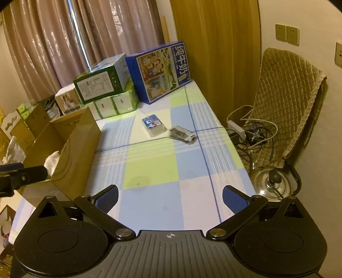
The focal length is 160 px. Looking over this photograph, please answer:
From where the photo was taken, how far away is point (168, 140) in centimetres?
50.0

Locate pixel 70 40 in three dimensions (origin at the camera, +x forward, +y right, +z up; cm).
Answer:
(112.4, -102.5, 110.3)

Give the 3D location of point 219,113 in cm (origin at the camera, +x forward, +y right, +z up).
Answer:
(100.4, 32.3, 22.6)

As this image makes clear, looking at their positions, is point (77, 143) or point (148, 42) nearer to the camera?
point (77, 143)

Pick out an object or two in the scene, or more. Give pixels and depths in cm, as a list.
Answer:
- blue label (154,126): 51.3 cm
- open cardboard box (75,147): 40.1 cm
- power strip (237,126): 84.4 cm
- pot lid (274,187): 44.5 cm

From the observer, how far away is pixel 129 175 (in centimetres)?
42.6

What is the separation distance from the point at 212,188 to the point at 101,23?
1.688 m

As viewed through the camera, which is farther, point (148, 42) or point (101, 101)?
point (148, 42)

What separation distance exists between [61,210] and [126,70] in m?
0.777

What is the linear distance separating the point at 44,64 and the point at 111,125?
1526 mm

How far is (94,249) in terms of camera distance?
0.044m

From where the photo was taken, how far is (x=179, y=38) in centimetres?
67.2

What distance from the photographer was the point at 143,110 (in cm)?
66.5

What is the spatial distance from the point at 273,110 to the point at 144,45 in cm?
134.1

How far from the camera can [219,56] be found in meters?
0.754

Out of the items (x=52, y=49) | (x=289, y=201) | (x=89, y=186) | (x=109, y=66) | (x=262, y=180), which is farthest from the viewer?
(x=52, y=49)

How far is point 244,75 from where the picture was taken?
84.0 centimetres

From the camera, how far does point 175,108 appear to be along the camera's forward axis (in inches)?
24.75
